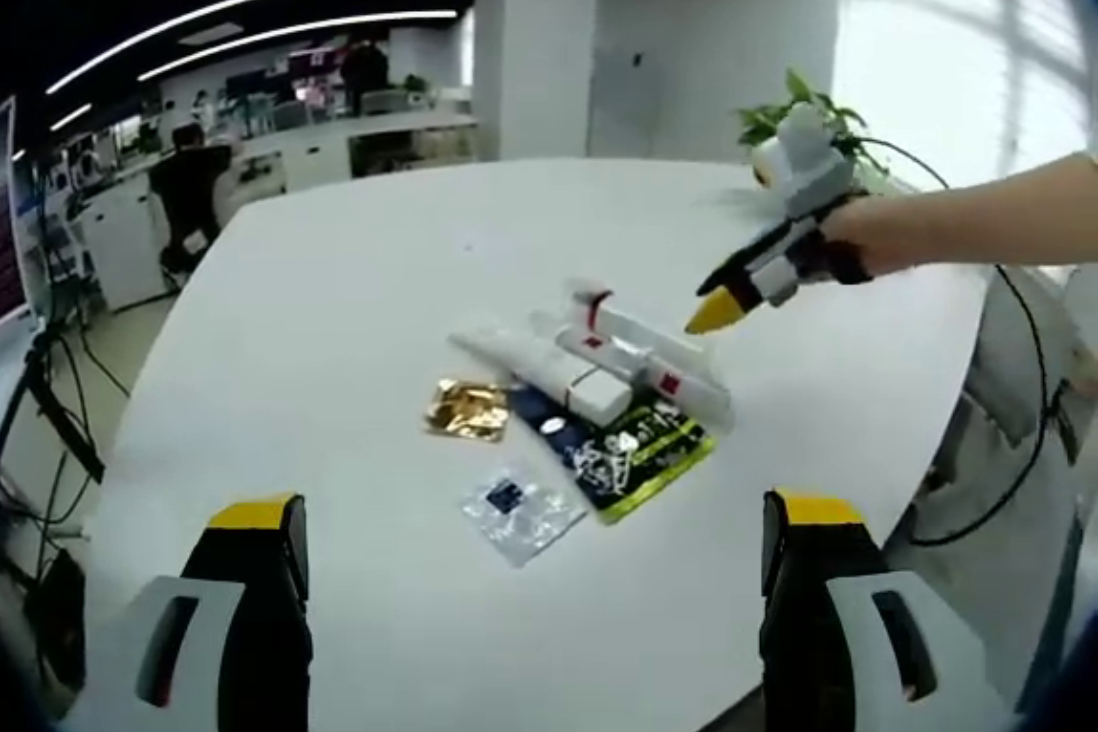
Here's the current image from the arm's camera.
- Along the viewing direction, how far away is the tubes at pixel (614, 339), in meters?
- 0.354 m.
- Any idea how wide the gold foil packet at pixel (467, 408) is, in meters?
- 0.065 m.
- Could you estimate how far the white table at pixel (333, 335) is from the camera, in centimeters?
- 40.1 cm.
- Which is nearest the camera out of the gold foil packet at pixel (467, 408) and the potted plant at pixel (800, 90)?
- The gold foil packet.
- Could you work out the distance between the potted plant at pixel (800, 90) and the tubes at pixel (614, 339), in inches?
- 38.0 in.
